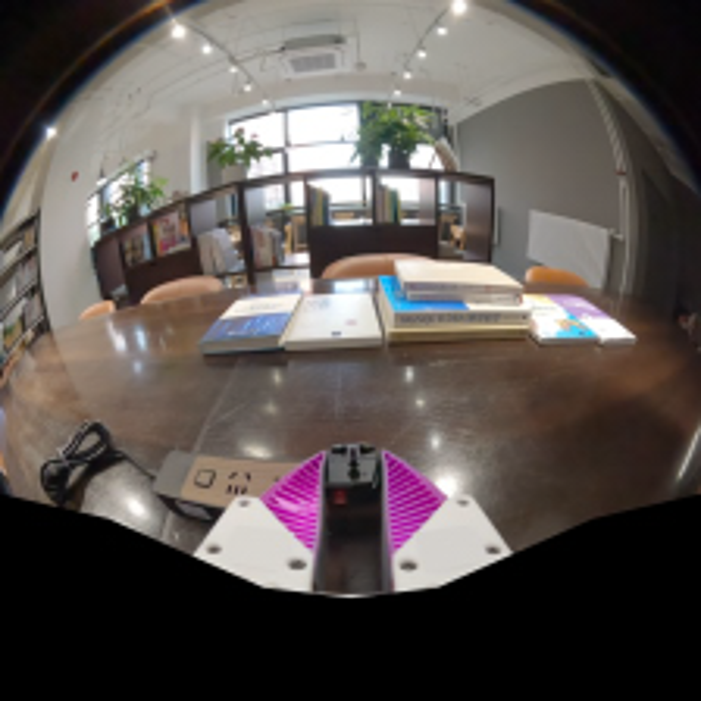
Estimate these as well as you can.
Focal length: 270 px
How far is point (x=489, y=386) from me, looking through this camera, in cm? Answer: About 33 cm
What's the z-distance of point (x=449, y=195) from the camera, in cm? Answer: About 474 cm
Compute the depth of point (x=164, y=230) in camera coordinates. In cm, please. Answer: About 148 cm
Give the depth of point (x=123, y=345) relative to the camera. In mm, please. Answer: About 497 mm
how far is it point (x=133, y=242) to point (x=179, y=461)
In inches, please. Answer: About 85 in
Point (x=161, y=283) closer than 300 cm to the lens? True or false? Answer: True
